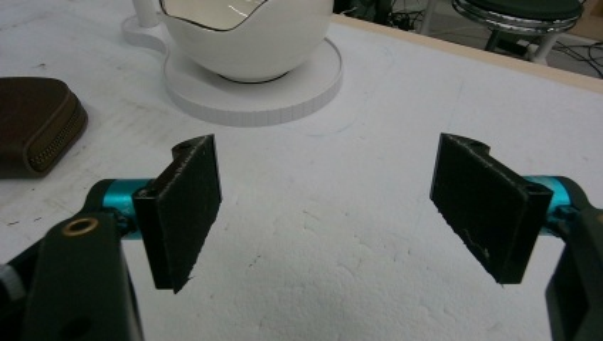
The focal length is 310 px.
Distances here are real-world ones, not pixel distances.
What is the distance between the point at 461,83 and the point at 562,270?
0.894 feet

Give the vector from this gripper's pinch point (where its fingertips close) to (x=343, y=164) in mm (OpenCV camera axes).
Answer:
(21, -13, 106)

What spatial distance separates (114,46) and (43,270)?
34.7 cm

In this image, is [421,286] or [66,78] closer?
[421,286]

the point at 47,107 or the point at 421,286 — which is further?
the point at 47,107

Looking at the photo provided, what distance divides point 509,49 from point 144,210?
6.650 feet

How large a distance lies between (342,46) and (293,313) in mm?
287

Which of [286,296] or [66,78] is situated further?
[66,78]

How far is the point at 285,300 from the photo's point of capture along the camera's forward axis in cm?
15.4

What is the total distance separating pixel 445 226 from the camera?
0.607ft

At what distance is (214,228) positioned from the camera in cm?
18.1

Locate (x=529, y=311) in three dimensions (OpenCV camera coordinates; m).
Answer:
(0.114, 0.070, 0.152)

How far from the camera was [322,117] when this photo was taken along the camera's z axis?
0.834 ft

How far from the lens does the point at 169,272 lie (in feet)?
0.26

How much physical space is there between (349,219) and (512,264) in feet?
0.37

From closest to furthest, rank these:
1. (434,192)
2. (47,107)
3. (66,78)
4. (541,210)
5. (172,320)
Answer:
(541,210) → (434,192) → (172,320) → (47,107) → (66,78)

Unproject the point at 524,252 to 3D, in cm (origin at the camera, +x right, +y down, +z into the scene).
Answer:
(5.6, 2.0, 7.7)

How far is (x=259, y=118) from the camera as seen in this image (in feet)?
0.79

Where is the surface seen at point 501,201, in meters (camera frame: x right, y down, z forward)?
(0.052, 0.008, 0.079)

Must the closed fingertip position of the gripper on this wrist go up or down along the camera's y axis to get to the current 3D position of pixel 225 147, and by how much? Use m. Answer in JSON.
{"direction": "up", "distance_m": 0.026}

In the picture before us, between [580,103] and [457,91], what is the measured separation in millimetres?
112

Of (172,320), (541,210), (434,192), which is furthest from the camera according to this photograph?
(172,320)

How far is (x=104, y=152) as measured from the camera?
0.724ft

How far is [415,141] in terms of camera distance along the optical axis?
9.34 inches

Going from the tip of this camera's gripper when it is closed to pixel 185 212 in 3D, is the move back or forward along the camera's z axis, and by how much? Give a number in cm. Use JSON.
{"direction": "back", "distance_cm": 2.4}

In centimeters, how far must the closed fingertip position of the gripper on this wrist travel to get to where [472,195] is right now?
4.7

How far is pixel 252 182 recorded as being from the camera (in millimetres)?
205
